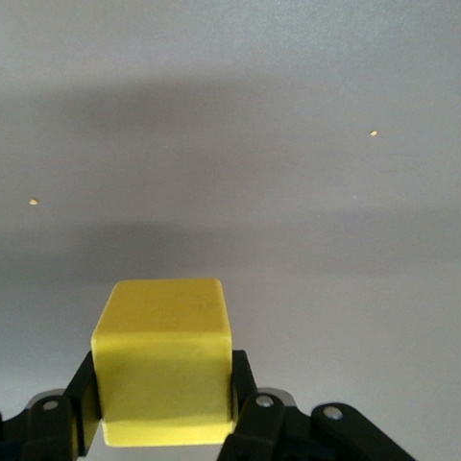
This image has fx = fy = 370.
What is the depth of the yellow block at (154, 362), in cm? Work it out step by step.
Real size ≈ 4.6 cm
Edge pixels: (95, 364), (231, 361)
Apparent size = √((231 - 95)² + (364 - 361)²) = 136 px
Depth = focal length × real size / apparent size = 370 × 4.6 / 136 = 12.5 cm
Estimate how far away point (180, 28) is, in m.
0.222
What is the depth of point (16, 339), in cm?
34.9
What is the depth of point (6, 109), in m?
0.255
